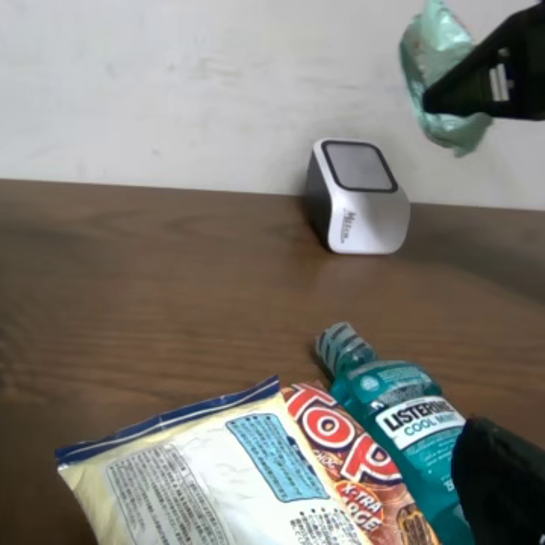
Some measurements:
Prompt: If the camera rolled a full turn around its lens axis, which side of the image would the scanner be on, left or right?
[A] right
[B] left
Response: [A]

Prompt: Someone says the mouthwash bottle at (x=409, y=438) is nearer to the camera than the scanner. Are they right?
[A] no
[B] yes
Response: [B]

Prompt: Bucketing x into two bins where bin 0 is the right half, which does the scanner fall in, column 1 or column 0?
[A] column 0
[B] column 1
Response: [A]

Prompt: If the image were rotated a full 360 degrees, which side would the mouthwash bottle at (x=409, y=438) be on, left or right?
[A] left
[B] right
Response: [B]

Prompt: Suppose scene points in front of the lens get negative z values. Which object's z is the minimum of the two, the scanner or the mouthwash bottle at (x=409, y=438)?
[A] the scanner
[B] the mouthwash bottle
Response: [A]

